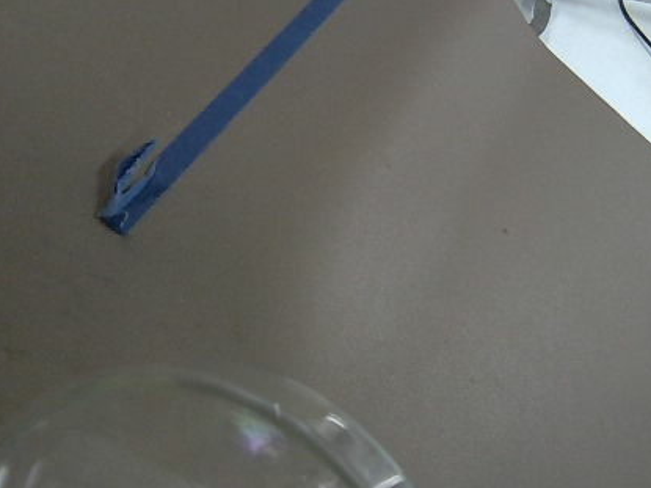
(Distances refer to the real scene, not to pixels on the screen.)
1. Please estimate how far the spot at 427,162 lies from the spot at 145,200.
about 14.4 cm
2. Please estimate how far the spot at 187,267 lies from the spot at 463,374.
about 13.4 cm
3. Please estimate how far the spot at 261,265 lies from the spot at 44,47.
about 11.6 cm
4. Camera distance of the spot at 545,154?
about 40.3 cm
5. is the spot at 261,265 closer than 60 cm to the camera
yes
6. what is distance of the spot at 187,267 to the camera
about 28.0 cm
